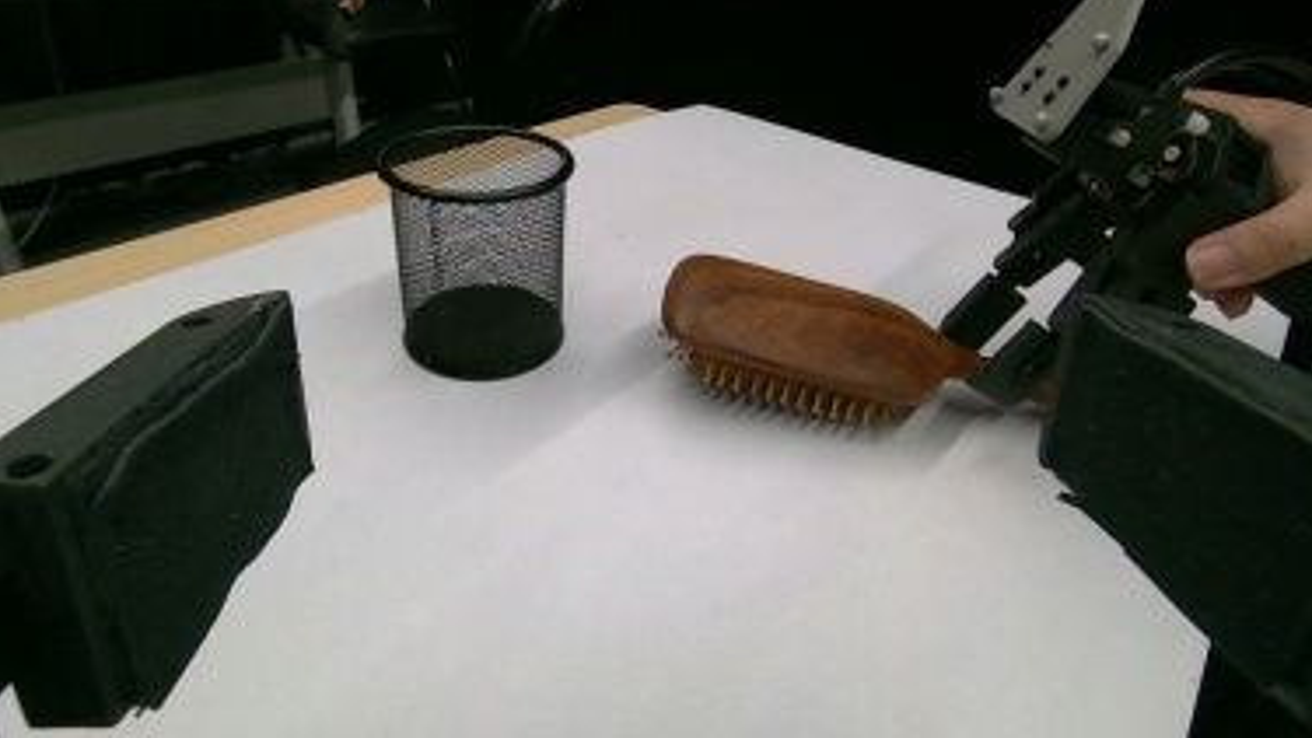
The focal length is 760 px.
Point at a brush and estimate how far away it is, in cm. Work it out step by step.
Pixel: (788, 341)
Opposite edges: (663, 309), (944, 383)
Span in the image = √((944 − 663)² + (383 − 309)²) = 291 px
True span ≈ 13.0 cm
Depth = focal length × true span / span in the image = 760 × 13.0 / 291 = 34.0 cm
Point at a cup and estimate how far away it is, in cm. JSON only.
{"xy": [460, 288], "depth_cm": 34.3}
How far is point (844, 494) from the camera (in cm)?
31.8
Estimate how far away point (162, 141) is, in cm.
161.8
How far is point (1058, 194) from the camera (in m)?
0.34
